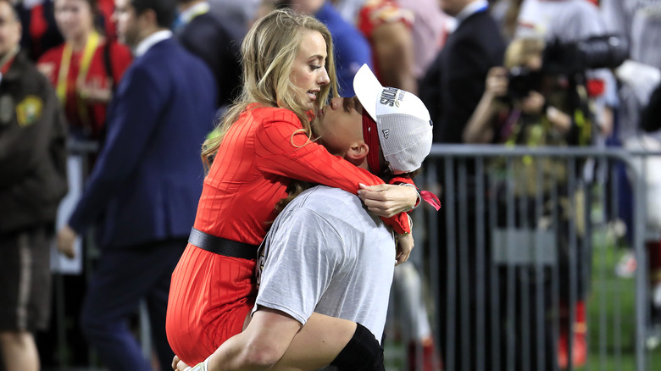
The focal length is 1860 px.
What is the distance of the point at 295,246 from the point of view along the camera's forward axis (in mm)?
4930

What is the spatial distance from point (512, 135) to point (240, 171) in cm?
570

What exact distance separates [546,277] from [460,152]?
2.85 feet

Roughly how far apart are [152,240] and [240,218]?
14.0 ft

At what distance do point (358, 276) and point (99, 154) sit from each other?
5.27 meters

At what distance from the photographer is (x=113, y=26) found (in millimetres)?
13539

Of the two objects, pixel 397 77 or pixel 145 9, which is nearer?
pixel 145 9

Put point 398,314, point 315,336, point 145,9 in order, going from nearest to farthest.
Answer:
point 315,336
point 145,9
point 398,314

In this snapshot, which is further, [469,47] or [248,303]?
[469,47]

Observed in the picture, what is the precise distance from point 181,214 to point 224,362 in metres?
4.66

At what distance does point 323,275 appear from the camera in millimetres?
5004

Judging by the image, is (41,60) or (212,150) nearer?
(212,150)

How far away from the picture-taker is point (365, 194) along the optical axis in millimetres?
5125

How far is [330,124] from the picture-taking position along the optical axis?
5355 mm

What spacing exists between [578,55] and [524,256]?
1.23 meters

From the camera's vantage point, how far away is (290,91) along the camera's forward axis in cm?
548

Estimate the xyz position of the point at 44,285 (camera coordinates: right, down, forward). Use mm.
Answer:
(-1575, 553, 10234)

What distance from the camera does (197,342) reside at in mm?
5309

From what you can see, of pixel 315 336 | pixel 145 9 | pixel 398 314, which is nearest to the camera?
pixel 315 336

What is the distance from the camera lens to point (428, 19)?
13203mm

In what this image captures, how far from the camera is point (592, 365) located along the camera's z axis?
41.3 ft

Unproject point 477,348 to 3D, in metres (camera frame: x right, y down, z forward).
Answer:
(0.85, 0.95, 10.78)

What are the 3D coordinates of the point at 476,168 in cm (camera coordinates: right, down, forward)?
(84, -10, 1063)
